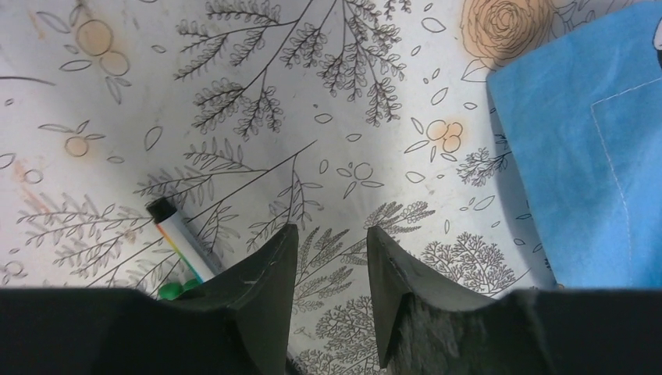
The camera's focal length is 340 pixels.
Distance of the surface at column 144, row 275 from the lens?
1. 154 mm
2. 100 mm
1
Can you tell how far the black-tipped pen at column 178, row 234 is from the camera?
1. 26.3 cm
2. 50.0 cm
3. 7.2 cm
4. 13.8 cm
4
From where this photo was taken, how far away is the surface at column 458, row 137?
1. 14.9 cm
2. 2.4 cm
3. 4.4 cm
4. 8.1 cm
1
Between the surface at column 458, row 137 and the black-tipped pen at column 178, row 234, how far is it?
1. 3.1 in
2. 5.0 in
2
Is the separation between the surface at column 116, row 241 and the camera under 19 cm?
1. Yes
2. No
1
